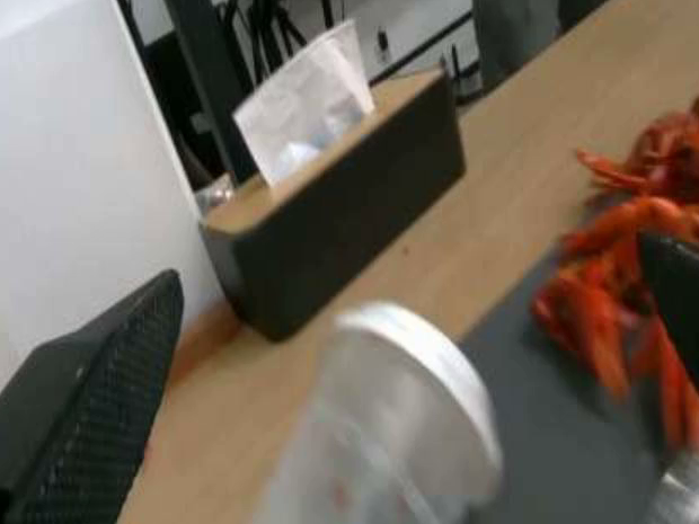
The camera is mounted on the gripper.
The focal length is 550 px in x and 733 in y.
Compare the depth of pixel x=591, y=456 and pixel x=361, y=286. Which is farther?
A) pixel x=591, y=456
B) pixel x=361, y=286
B

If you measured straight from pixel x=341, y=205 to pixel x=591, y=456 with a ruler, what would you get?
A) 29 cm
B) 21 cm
A

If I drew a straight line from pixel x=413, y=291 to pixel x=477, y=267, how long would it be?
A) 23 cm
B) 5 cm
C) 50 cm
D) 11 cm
B

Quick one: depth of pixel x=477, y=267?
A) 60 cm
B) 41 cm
B

